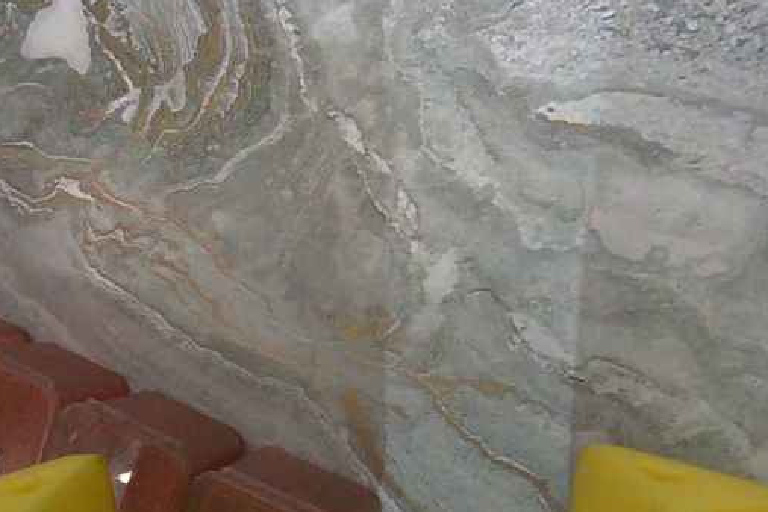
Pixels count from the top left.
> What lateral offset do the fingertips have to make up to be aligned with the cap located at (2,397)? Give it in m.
left: 0.061
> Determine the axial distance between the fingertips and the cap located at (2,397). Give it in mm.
16
